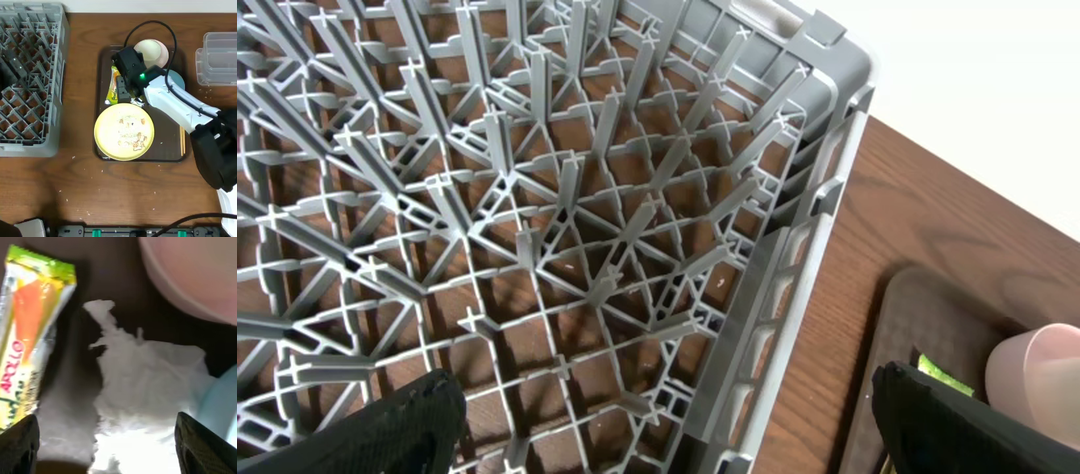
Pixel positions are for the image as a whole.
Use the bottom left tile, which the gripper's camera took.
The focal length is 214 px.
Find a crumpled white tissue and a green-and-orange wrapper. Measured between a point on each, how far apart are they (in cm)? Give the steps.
Crumpled white tissue: at (147, 388), depth ≈ 13.6 cm
Green-and-orange wrapper: at (16, 349), depth ≈ 12.6 cm
Difference in the image plane ≈ 8.4 cm
Depth difference = 13.6 − 12.6 = 1.0 cm
Total distance = √(difference in the image plane² + depth difference²) = √(8.4² + 1.0²) = 8.5 cm
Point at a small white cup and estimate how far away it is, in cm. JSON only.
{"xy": [230, 276], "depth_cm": 13.5}
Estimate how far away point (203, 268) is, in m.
0.14
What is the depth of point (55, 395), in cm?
13.8
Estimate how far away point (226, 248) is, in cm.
13.5
